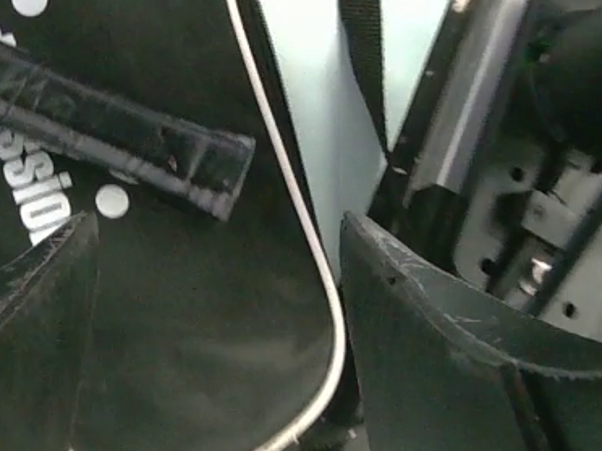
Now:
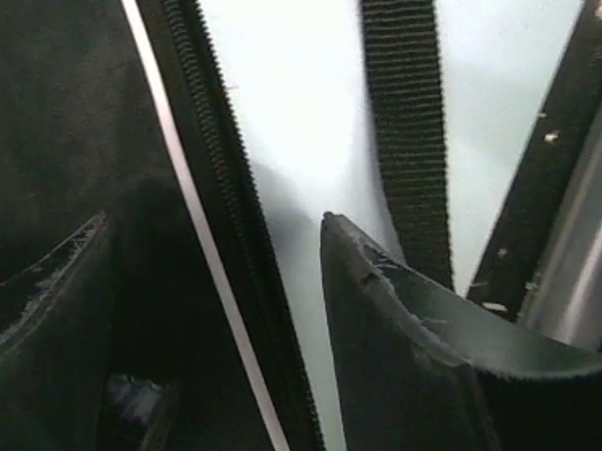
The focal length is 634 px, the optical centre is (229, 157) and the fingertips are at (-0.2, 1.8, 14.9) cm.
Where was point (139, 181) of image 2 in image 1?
[214, 47]
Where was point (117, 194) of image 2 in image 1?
[197, 52]
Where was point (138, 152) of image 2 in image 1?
[214, 28]
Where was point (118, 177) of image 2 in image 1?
[198, 41]
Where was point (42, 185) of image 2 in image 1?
[140, 38]
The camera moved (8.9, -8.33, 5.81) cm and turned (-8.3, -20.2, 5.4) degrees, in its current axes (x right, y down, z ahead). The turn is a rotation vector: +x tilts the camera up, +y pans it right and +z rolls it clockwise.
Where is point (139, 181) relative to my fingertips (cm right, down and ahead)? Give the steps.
Match in image 1: (214, 47)
Lens distortion: small
Without the rotation = (214, 47) rotated by (8.3, 20.2, -5.4) degrees = (433, -70)
Disparity in x = 433 - 139 = 294 px
Pixels from centre = 433 - 229 = 204 px
Depth = (focal length * move right - pixels from centre * move ahead) / disparity = (634 * 8.9 - 204 * 5.81) / 294 = (5642.6 - 1185.24) / 294 = 4457.36 / 294 = 15.2 cm
Right of the camera = (x - centre x) * depth / focal length = (139 - 229) * 15.2 / 634 = -2.2 cm
Down from the camera = (y - centre y) * depth / focal length = (181 - 157) * 15.2 / 634 = 0.6 cm
Offset = (right, down, depth) - fingertips = (-2.2, 0.6, 15.2) - (-0.2, 1.8, 14.9) = (-2.0, -1.2, 0.3) cm
Is that point where the fingertips would close? maybe
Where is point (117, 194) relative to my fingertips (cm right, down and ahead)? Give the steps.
Match in image 1: (197, 52)
Lens distortion: small
Without the rotation = (197, 52) rotated by (8.3, 20.2, -5.4) degrees = (414, -60)
Disparity in x = 414 - 117 = 297 px
Pixels from centre = 414 - 229 = 185 px
Depth = (focal length * move right - pixels from centre * move ahead) / disparity = (634 * 8.9 - 185 * 5.81) / 297 = (5642.6 - 1074.85) / 297 = 4567.75 / 297 = 15.4 cm
Right of the camera = (x - centre x) * depth / focal length = (117 - 229) * 15.4 / 634 = -2.7 cm
Down from the camera = (y - centre y) * depth / focal length = (194 - 157) * 15.4 / 634 = 0.9 cm
Offset = (right, down, depth) - fingertips = (-2.7, 0.9, 15.4) - (-0.2, 1.8, 14.9) = (-2.5, -0.9, 0.5) cm
Is that point where the fingertips would close? maybe
